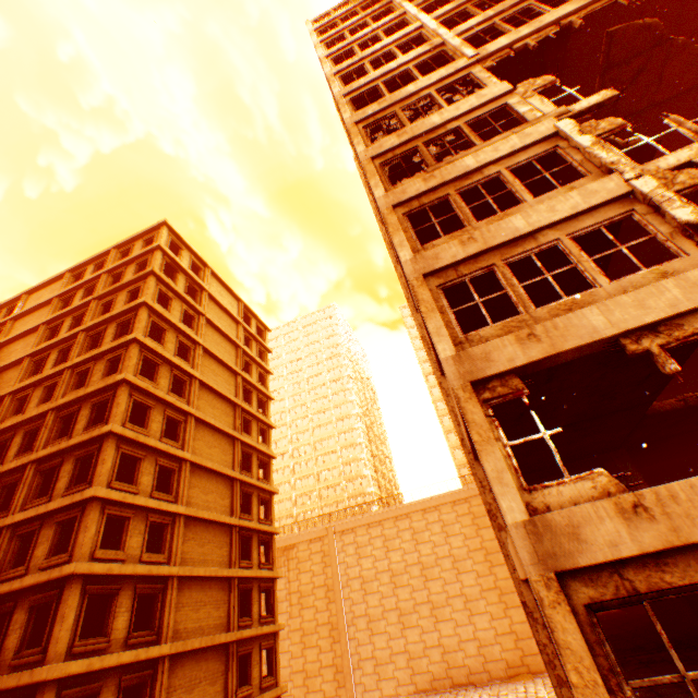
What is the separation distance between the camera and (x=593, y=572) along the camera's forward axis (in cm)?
458

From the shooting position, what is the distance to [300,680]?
42000 mm

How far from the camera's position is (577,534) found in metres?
4.74

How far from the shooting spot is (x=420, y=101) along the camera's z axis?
1298 cm

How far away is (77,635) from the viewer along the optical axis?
13.1 m

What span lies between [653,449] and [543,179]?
12.2 m

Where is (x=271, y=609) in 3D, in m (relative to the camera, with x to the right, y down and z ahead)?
(-5.34, 17.81, 23.89)

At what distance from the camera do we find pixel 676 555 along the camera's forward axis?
439 cm

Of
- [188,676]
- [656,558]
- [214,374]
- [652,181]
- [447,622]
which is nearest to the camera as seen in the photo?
[656,558]

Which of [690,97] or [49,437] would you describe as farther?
[49,437]

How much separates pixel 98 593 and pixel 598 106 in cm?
2421

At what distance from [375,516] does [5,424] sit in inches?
1619

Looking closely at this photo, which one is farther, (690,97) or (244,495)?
(244,495)

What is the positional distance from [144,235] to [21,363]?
12.8 meters

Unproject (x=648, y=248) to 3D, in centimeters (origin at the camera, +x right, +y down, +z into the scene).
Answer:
(1175, -396, 1370)

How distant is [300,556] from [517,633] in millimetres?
27668

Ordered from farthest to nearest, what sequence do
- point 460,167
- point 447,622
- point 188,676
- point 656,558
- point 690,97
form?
point 447,622
point 188,676
point 690,97
point 460,167
point 656,558

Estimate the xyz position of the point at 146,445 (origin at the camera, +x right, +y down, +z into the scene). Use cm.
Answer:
(-1091, 520, 1881)

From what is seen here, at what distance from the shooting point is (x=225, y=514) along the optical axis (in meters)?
23.0

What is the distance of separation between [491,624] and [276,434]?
157 feet

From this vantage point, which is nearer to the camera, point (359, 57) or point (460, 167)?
point (460, 167)

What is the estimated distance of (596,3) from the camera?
11938 mm

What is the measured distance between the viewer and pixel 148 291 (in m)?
23.5
